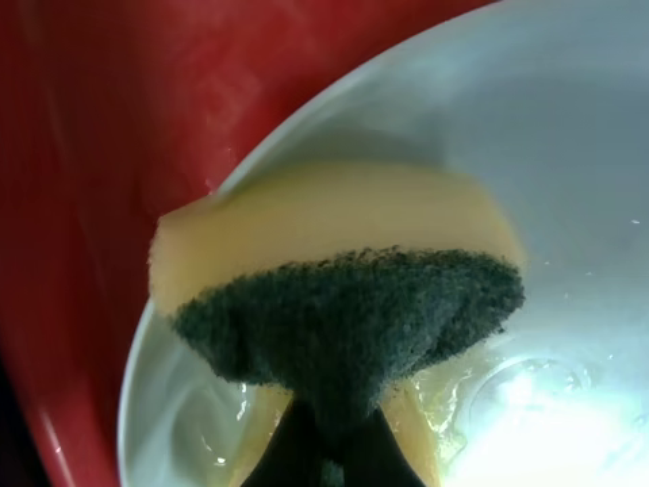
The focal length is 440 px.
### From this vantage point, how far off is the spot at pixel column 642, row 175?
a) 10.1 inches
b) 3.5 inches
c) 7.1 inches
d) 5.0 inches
b

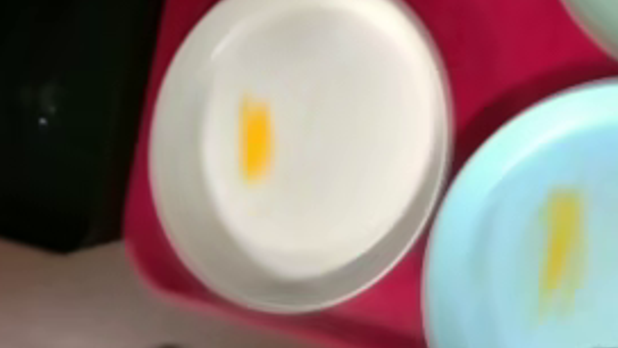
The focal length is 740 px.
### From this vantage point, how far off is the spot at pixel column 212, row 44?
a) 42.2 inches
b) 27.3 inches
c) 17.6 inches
c

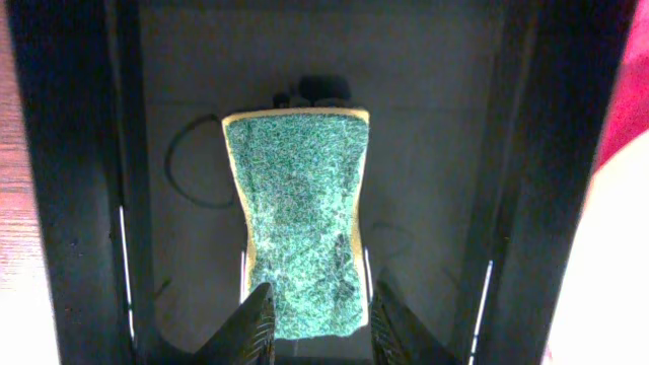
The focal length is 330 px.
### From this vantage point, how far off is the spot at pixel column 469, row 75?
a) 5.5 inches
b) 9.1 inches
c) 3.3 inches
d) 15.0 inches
a

